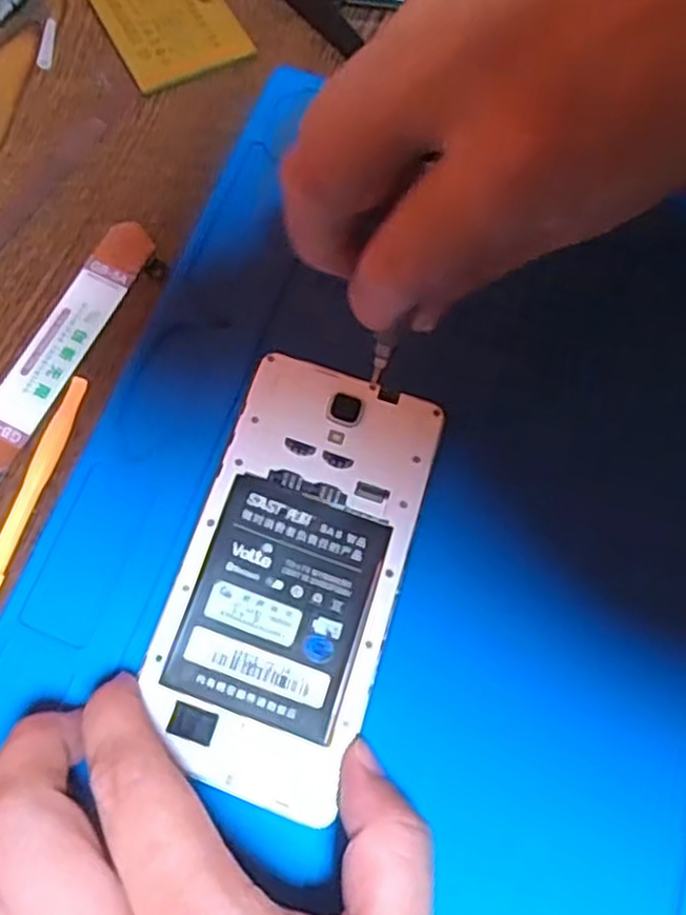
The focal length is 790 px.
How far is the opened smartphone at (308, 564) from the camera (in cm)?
26.2
